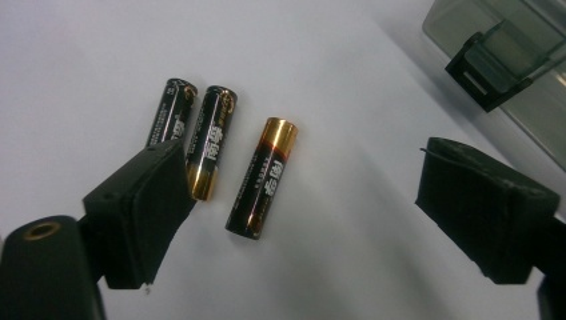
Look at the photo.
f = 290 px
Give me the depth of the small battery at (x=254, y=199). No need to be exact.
About 11 cm
